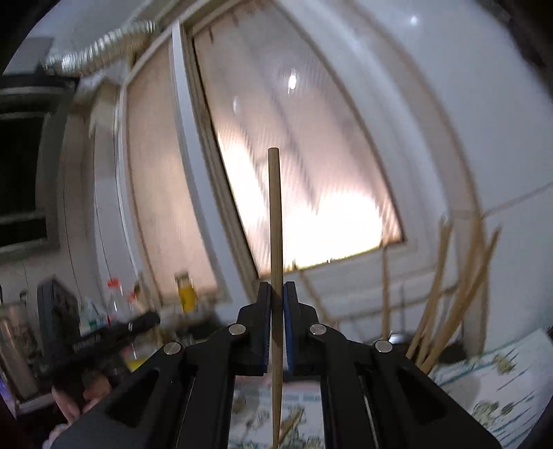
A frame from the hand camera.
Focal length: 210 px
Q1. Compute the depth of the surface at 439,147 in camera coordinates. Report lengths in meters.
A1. 0.185m

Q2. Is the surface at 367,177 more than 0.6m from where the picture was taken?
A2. No

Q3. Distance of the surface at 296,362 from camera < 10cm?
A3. Yes

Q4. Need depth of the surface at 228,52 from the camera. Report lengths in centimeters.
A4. 43.3cm

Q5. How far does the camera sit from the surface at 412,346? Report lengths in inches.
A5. 5.7in

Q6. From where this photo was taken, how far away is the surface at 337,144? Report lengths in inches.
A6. 14.2in

